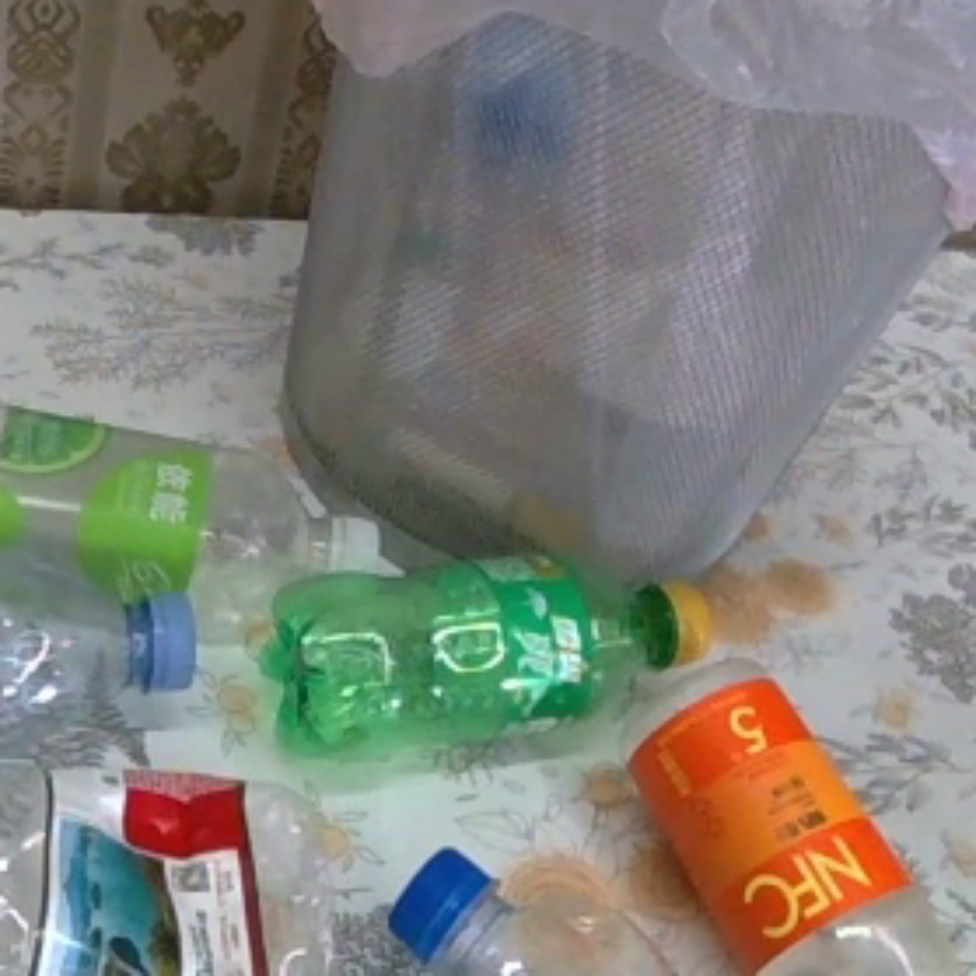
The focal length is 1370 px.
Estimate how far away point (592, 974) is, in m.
0.365
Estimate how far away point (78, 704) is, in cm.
43.3
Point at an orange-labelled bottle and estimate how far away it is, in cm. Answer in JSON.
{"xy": [823, 918], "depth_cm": 39.3}
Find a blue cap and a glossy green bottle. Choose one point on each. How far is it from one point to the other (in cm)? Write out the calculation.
Blue cap: at (449, 883), depth ≈ 38.4 cm
Glossy green bottle: at (449, 655), depth ≈ 44.3 cm
Gap across the image ≈ 5.2 cm
Depth gap = 44.3 - 38.4 = 5.9 cm
Straight-line distance = sqrt(gap across the image^2 + depth gap^2) = sqrt(5.2^2 + 5.9^2) = 7.9 cm
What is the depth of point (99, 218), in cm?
67.6
